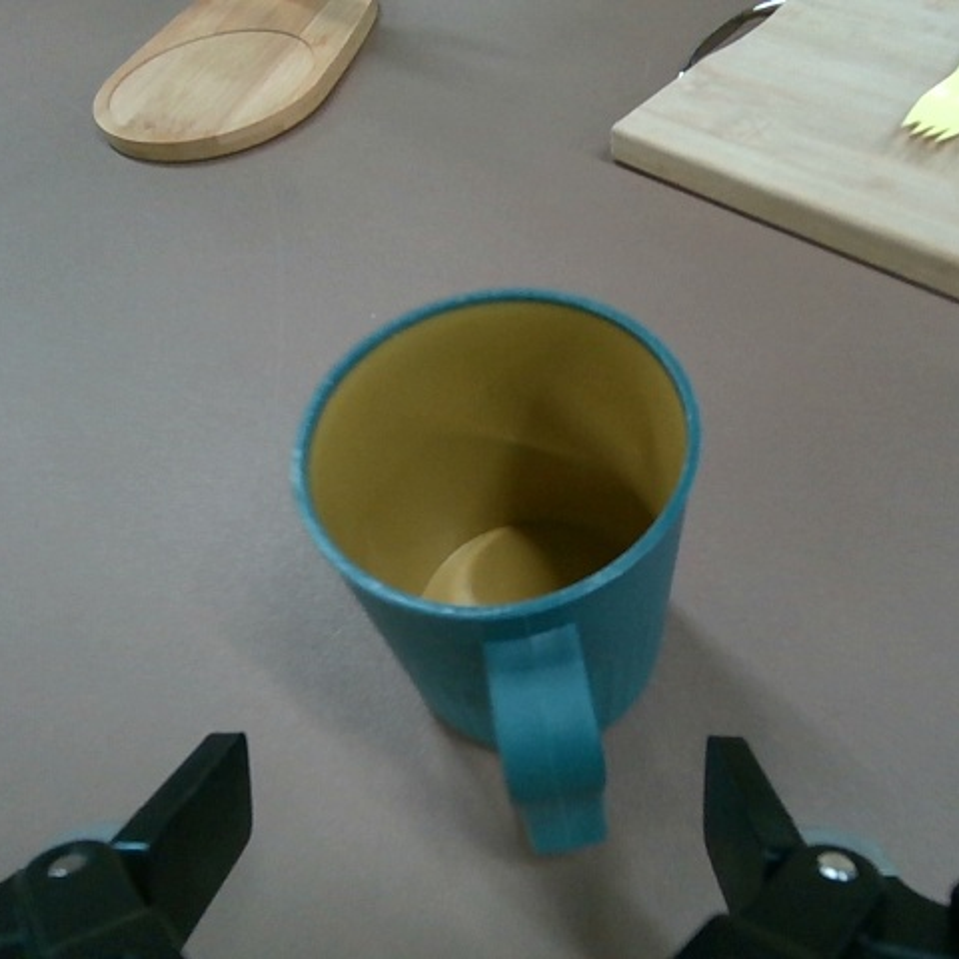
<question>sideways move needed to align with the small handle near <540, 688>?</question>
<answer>Approximately 0.5 inches right.</answer>
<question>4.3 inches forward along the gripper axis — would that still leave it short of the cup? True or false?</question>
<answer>False.</answer>
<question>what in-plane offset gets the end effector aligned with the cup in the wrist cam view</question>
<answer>Correction is 0.0 inches right and 2.6 inches up.</answer>
